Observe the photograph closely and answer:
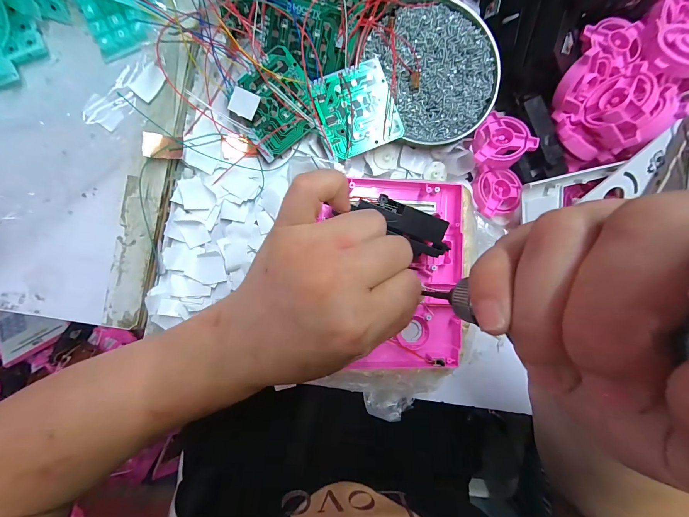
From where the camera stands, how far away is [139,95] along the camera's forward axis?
251 mm

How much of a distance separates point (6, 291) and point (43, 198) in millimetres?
87

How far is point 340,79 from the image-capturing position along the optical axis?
25.9 centimetres

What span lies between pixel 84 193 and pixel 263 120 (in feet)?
0.55

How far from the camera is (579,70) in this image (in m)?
0.24

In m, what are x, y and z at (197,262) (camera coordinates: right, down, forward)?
(-0.135, 0.004, 0.270)

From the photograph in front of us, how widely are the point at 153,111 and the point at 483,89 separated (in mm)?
304

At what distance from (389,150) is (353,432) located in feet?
0.92

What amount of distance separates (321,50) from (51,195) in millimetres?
259

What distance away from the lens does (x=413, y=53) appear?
28.1cm

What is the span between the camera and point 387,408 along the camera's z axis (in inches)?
10.31

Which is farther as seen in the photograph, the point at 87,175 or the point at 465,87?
the point at 465,87

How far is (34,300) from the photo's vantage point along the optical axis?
9.91 inches

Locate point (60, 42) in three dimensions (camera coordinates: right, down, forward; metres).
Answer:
(-0.244, -0.185, 0.252)

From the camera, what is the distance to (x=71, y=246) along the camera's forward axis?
0.833ft

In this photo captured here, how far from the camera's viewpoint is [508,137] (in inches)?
10.82

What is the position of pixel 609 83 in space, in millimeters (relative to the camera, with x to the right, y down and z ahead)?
(232, -153, 257)

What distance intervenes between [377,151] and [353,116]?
0.04 m

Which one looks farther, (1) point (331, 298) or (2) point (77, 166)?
(2) point (77, 166)

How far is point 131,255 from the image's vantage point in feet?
0.85

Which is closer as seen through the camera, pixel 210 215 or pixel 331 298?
pixel 331 298
